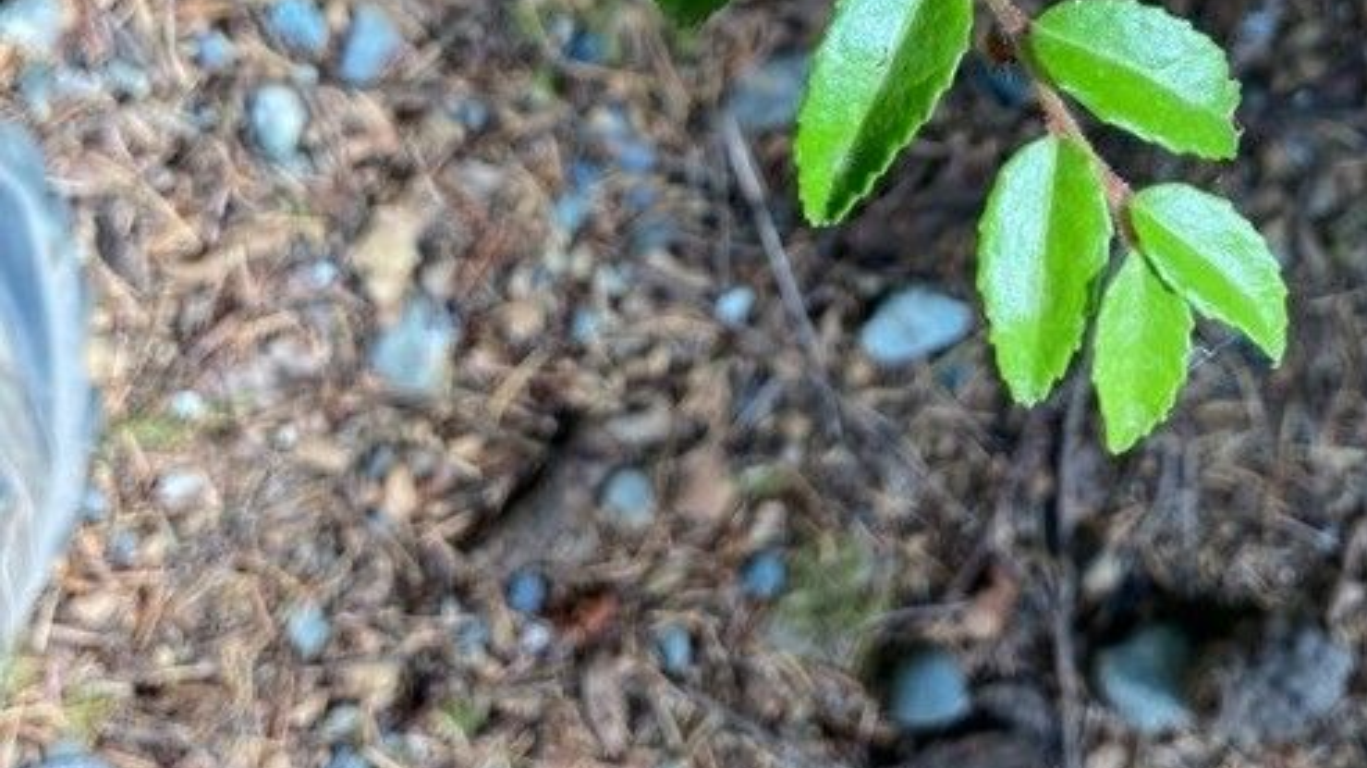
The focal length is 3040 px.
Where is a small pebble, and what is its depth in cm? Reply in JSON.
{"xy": [913, 325], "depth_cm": 83.7}
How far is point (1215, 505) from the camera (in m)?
0.858
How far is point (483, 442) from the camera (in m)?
0.807
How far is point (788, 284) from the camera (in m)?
0.829
